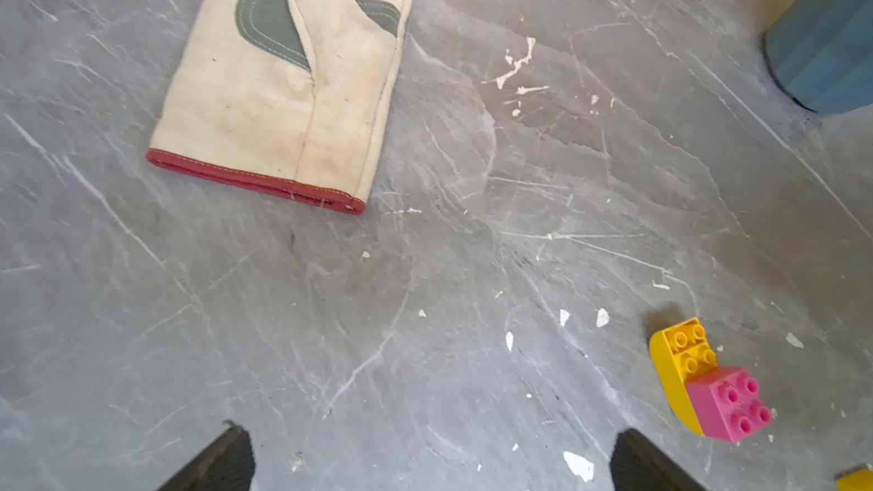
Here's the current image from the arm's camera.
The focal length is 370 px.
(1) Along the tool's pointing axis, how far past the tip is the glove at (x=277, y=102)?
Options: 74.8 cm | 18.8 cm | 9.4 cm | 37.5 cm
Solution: 18.8 cm
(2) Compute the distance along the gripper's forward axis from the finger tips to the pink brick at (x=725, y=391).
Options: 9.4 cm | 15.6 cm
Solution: 9.4 cm
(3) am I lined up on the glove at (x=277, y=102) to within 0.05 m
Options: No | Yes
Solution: No
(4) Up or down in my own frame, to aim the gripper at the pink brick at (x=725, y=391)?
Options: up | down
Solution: down
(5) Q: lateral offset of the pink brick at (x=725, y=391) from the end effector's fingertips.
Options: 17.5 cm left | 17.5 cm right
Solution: 17.5 cm right
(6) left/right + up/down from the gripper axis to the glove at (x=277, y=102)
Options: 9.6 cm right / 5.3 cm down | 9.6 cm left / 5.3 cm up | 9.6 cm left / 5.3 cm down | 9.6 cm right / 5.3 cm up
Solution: 9.6 cm left / 5.3 cm up
